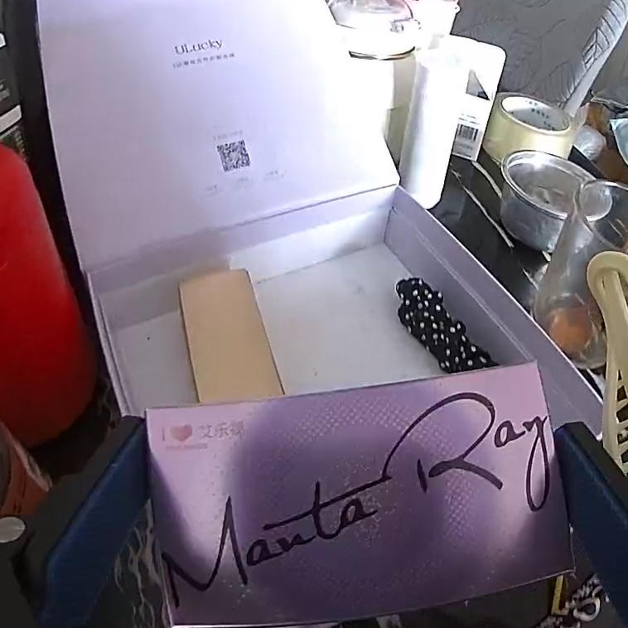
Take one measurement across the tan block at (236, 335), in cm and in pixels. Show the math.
Physical span ≈ 4.4 cm
Edges: (187, 348), (264, 328)
Span in pixels = √((264 − 187)² + (348 − 328)²) = 80 px
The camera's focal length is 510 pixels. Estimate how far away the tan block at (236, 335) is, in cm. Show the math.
Distance from the camera = focal length × physical span ÷ span in pixels = 510 × 4.4 ÷ 80 = 28.1 cm
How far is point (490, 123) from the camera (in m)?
0.508
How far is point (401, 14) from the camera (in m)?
0.370
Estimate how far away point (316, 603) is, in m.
0.089
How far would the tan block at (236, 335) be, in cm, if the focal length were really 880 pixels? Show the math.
Distance from the camera = focal length × physical span ÷ span in pixels = 880 × 4.4 ÷ 80 = 48.4 cm
